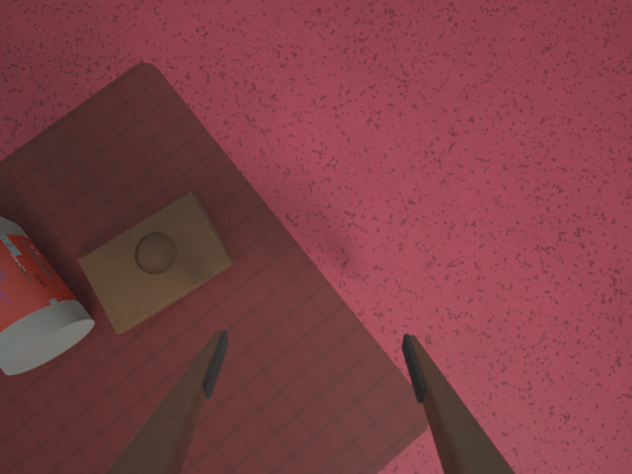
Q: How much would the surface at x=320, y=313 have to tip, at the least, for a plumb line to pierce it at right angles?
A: 0 deg
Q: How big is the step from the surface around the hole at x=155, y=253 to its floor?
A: 4 mm
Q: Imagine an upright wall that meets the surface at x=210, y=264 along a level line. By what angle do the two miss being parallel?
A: 90 deg
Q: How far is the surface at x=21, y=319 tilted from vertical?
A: 63 deg
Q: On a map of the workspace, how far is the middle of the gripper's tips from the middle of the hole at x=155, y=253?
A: 113 mm
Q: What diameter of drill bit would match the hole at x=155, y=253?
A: 27 mm
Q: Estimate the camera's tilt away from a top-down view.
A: 7 deg
